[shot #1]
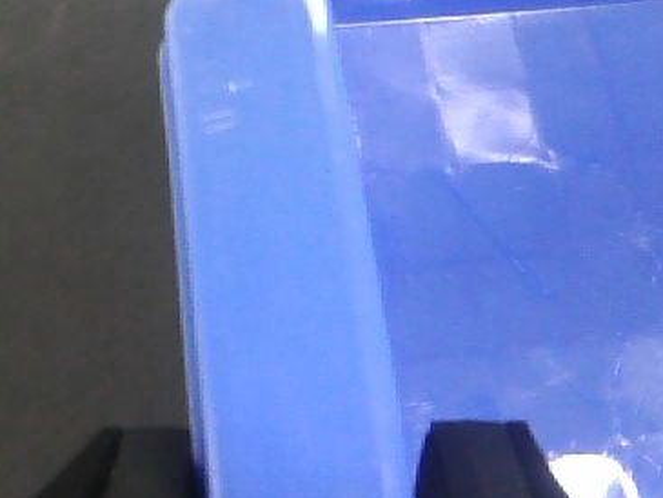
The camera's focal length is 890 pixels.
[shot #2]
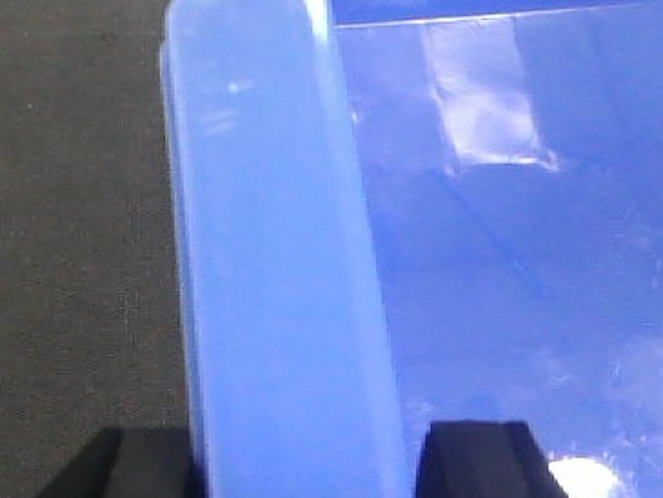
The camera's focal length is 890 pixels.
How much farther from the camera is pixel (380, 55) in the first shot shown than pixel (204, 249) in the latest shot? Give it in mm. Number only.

207

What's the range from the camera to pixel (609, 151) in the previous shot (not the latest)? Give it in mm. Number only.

308

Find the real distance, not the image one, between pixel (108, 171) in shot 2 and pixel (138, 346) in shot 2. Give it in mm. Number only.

137

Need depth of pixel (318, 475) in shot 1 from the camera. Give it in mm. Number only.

94

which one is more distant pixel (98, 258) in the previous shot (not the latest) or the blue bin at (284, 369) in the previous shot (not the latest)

pixel (98, 258) in the previous shot (not the latest)

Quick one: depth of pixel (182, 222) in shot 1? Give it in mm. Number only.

105

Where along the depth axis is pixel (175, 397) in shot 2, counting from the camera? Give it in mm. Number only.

370

